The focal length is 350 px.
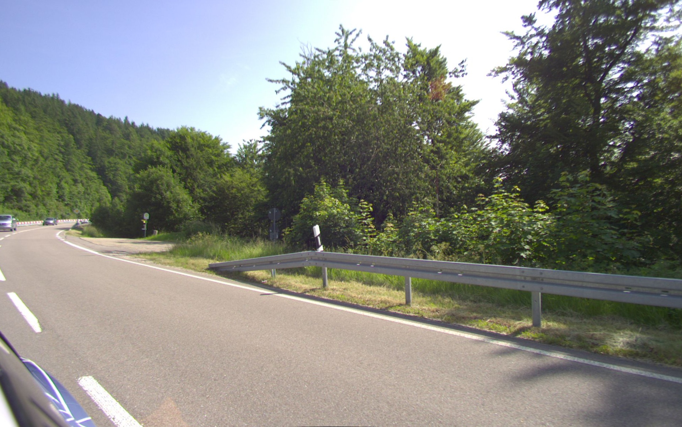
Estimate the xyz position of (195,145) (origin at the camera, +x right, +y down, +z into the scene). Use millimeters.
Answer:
(-21954, -10224, 55557)

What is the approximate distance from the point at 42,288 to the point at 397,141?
1819 cm

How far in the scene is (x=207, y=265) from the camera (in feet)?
34.2

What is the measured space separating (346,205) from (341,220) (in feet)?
5.22

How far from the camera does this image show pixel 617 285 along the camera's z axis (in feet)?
13.8

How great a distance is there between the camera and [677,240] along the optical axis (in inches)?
476

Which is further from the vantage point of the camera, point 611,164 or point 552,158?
point 611,164

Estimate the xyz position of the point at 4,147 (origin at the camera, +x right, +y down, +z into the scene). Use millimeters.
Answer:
(-58777, -11198, 62873)

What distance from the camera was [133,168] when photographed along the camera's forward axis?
194ft

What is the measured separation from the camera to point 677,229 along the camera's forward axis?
12.9 meters

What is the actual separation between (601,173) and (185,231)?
38799 millimetres

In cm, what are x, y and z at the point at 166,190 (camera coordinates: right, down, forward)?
(-2045, -251, 4278)

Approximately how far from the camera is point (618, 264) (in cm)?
721

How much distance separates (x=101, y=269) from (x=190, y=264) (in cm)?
253

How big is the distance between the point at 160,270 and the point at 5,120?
83698 mm

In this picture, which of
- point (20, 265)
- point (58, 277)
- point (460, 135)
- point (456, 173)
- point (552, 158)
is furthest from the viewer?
point (460, 135)

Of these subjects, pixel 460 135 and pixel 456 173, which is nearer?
pixel 456 173

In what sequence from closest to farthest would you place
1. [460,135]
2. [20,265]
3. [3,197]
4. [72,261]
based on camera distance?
[20,265] < [72,261] < [460,135] < [3,197]

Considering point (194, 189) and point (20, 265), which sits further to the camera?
point (194, 189)

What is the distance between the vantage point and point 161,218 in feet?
141

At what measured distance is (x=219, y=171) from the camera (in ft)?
182

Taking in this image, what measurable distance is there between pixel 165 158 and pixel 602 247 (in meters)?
54.2

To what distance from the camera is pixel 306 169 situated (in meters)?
20.4
